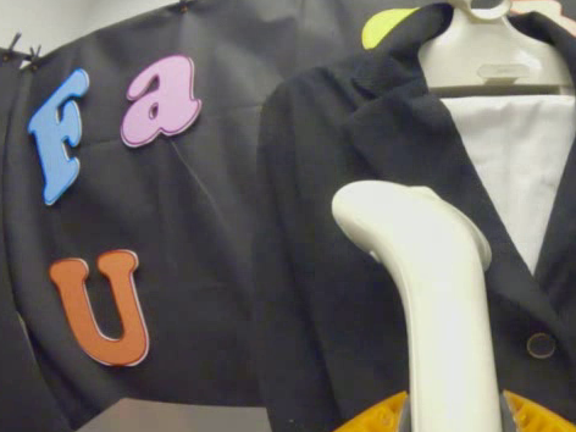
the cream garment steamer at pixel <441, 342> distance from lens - 11 cm.
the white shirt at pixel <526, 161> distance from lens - 25 cm.
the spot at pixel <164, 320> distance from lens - 79 cm.
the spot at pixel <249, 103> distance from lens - 76 cm.
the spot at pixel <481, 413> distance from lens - 9 cm.
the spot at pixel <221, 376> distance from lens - 76 cm.
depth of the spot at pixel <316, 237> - 28 cm.
